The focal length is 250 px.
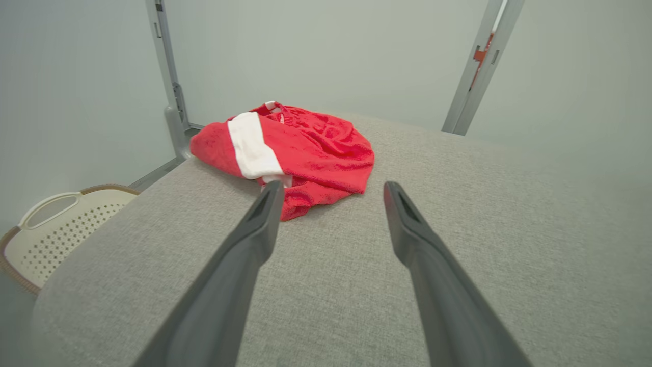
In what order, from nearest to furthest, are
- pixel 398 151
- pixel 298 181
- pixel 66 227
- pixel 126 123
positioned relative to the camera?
pixel 298 181, pixel 398 151, pixel 66 227, pixel 126 123

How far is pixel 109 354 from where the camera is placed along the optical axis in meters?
0.155

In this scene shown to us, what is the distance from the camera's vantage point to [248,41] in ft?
2.618

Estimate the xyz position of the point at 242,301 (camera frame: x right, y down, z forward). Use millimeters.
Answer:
(-23, 35, 68)

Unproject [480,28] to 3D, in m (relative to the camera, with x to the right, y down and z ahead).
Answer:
(0.389, -0.372, 0.610)

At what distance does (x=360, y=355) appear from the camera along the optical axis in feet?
0.538

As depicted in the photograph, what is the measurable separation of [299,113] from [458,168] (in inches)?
10.56

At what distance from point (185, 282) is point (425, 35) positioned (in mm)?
752

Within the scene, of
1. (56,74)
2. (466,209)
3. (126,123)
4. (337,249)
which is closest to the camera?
(337,249)

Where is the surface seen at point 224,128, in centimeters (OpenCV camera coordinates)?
(-11.0, -5.1, 26.9)

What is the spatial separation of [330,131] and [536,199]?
11.08 inches

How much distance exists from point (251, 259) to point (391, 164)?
28.7 cm

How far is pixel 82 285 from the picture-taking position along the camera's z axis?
7.38 inches

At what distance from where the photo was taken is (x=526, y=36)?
59.0 cm

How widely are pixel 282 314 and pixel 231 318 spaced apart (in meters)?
0.136

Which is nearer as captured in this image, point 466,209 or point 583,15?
point 466,209

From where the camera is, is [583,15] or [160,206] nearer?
[160,206]

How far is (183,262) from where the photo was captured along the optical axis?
0.204 meters

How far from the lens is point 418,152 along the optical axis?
0.373 m

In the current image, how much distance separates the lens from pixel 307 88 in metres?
0.825

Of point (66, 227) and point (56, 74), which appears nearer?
point (56, 74)

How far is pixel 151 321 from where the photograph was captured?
17.1 centimetres

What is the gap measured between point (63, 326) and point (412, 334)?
0.250 meters
